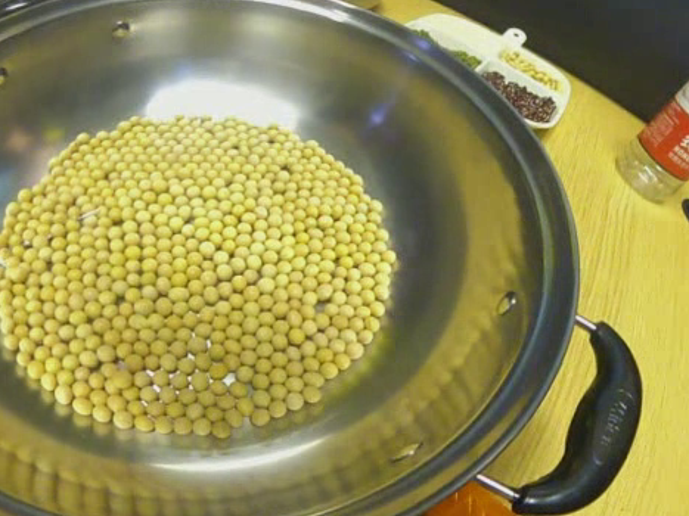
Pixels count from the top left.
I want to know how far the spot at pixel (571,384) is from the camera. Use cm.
20.6
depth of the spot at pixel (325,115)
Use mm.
223
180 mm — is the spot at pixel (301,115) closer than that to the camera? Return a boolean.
False
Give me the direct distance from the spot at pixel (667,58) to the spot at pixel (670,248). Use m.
0.269
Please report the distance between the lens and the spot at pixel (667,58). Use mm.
382
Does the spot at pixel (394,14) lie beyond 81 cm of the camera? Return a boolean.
False
